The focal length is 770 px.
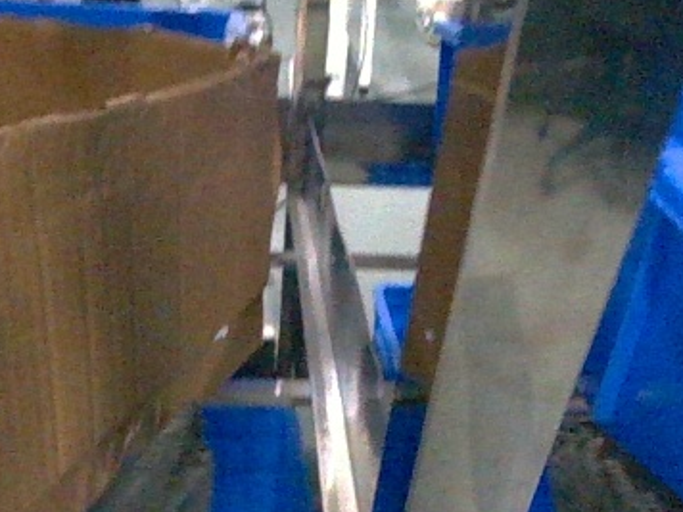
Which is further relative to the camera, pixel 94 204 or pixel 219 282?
pixel 219 282

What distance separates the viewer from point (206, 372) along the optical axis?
1.493 feet

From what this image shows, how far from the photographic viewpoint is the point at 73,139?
27.2 centimetres

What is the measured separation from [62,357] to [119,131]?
91mm

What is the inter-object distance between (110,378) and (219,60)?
0.22 m

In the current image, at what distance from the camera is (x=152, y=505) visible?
0.257 ft

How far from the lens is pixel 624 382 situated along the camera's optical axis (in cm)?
41.6

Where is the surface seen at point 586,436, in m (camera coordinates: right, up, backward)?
(0.029, -0.021, -0.092)

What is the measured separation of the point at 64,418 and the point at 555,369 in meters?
0.20

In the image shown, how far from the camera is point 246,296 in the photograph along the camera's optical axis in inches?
19.48

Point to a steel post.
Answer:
(541, 256)

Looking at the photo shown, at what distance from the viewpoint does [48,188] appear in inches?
10.36

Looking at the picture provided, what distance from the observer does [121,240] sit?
31.8cm

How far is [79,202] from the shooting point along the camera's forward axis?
283 mm

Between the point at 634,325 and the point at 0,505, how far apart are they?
0.31m

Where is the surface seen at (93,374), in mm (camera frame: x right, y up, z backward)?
(-104, -50, -318)
